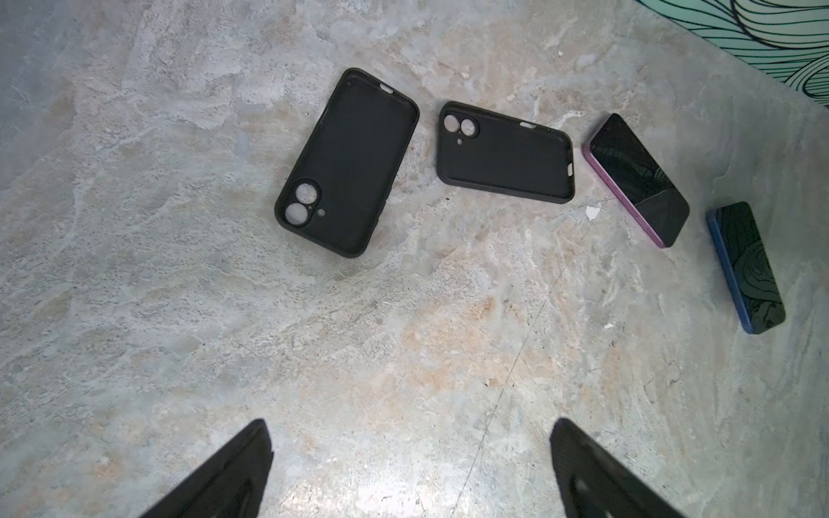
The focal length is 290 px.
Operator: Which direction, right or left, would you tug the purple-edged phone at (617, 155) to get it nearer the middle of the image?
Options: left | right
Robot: left
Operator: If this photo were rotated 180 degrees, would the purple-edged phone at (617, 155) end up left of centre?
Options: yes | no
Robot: yes
